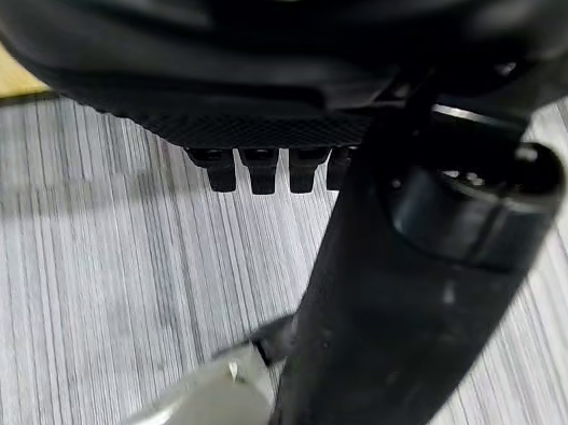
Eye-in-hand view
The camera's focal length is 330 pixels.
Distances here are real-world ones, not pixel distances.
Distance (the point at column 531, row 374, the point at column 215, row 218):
62.5 centimetres
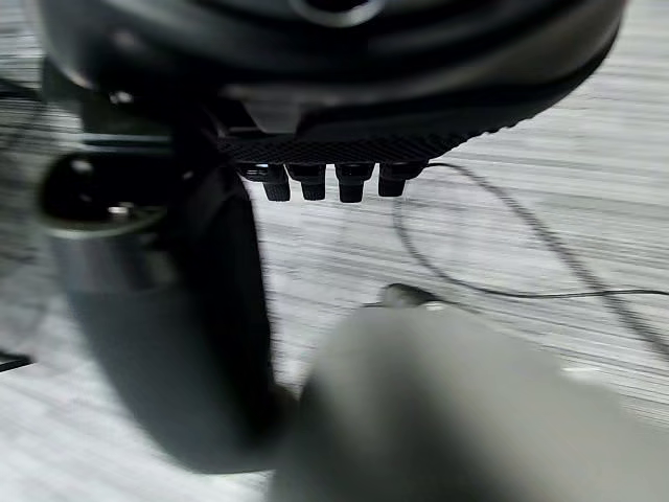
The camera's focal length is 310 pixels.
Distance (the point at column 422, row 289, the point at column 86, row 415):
91.1 centimetres
